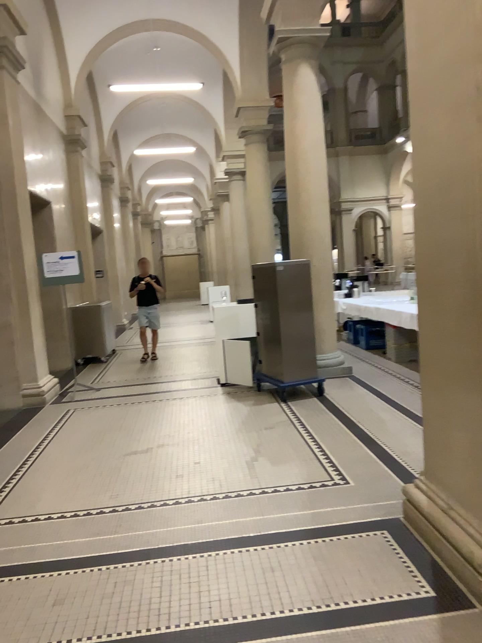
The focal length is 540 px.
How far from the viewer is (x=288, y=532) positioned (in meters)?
2.89

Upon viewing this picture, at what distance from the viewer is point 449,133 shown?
2293mm

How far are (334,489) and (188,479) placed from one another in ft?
3.32

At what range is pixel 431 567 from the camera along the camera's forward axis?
2475 mm

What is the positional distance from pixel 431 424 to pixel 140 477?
2121mm

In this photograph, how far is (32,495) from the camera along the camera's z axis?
3.68 metres

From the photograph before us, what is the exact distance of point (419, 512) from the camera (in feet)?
8.95

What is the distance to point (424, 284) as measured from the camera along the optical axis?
268 centimetres

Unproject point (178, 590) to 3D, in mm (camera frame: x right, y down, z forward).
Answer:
(-290, 1230, 2436)

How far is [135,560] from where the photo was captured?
2730mm

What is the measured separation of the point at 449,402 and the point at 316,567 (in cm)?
100

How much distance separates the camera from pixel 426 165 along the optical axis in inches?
99.7

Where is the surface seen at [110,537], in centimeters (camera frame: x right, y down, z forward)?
(-73, 122, 299)

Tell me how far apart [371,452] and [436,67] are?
2648mm

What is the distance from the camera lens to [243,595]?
2.36 metres

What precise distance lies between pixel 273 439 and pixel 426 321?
85.3 inches

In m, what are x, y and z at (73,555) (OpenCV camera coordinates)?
(-0.89, 1.24, 2.83)
